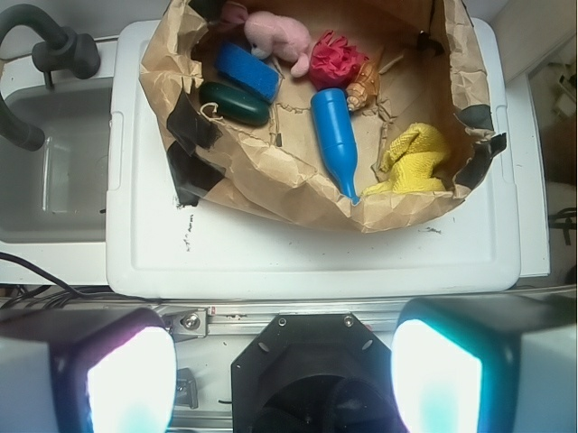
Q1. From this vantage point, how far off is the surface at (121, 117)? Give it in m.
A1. 0.30

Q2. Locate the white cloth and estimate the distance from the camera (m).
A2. No white cloth in view.

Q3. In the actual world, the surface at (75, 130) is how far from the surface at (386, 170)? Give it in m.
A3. 0.35

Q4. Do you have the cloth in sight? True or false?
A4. True.

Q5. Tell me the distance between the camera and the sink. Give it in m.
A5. 0.33

